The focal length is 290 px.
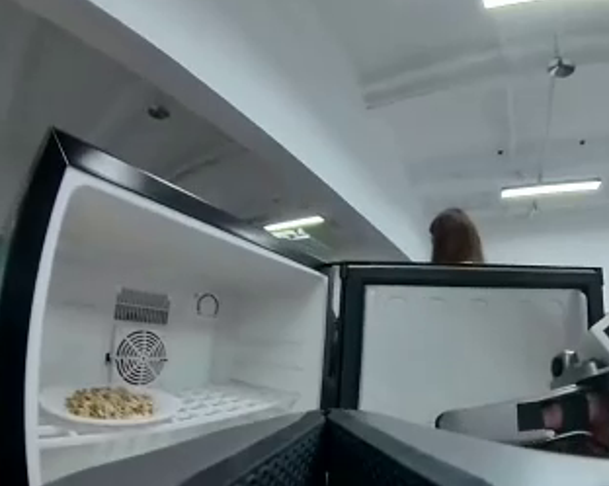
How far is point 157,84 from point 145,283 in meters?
1.241

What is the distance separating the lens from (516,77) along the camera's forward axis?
2125mm

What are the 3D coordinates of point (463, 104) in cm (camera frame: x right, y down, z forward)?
(166.4, -151.4, 277.6)

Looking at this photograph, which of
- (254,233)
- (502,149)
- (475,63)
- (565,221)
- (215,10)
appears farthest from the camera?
(565,221)

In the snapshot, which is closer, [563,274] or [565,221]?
[563,274]

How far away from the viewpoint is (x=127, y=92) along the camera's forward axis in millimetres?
2543

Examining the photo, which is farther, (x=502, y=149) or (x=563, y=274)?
(x=502, y=149)

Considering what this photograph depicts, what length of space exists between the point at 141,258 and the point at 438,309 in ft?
1.358

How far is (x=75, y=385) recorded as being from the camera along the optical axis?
30.9 centimetres

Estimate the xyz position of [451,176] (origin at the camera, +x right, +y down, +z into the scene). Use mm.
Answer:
(2110, -992, 3950)

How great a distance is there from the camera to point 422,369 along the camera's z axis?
376 mm

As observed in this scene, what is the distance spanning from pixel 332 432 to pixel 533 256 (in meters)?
5.136

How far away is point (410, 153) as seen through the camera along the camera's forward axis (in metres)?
3.641

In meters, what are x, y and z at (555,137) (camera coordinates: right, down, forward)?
(3.015, -1.361, 2.832)

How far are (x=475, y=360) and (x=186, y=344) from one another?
456mm

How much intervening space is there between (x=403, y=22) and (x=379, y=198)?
1.675 metres

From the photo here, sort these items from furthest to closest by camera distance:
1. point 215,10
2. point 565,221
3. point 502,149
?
point 565,221, point 502,149, point 215,10

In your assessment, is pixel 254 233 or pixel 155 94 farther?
pixel 155 94

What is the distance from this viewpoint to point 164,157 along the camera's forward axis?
3634 millimetres

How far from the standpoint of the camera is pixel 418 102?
2.881 m

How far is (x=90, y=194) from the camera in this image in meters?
0.197

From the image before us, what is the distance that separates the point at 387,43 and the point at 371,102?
1.969 feet

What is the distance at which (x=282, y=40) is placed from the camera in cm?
185.2
